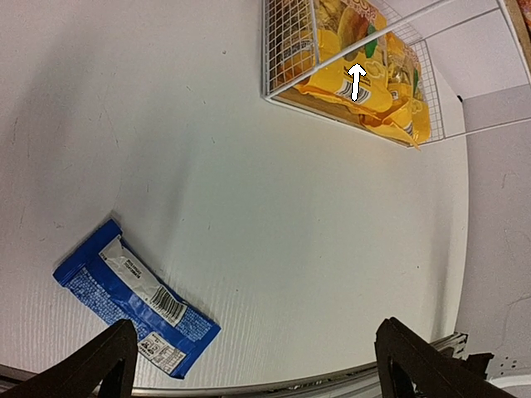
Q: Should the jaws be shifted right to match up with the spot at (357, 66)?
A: yes
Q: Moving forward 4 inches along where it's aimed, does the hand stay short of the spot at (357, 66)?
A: yes
